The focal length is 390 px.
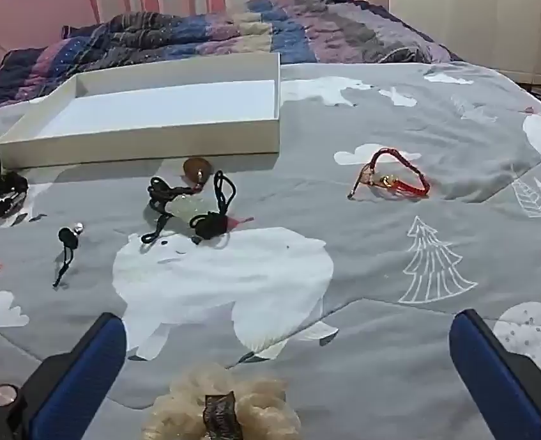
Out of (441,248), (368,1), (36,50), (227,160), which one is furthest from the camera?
(368,1)

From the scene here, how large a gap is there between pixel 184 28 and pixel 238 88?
4.763 ft

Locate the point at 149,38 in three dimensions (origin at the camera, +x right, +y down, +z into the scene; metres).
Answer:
(-0.598, -0.877, 1.712)

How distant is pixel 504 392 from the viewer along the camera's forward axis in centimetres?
7.0

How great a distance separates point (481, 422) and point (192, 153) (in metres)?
0.33

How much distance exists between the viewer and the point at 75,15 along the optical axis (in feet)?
7.85

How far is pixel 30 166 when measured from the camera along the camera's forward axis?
38.3 centimetres

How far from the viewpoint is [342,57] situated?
1278mm

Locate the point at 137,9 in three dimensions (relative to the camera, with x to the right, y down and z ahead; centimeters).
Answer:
(-108.6, -166.1, 269.3)

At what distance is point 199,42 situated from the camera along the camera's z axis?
1692 mm

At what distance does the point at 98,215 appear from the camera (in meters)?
0.31

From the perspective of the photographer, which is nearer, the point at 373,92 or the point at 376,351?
the point at 376,351

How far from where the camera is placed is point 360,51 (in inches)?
51.89

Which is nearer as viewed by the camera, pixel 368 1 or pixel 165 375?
pixel 165 375

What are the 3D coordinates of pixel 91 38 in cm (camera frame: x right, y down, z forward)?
(-94.4, -92.7, 173.5)

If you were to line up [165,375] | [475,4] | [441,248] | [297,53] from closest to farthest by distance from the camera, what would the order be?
[165,375], [441,248], [297,53], [475,4]

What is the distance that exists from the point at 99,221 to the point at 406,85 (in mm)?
422

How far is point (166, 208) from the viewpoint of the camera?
304mm

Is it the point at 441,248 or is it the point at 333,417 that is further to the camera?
the point at 441,248

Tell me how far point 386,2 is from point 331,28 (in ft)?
2.83

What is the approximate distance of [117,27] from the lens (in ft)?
5.99

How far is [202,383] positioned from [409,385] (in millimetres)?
104

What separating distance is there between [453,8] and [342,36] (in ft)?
4.12
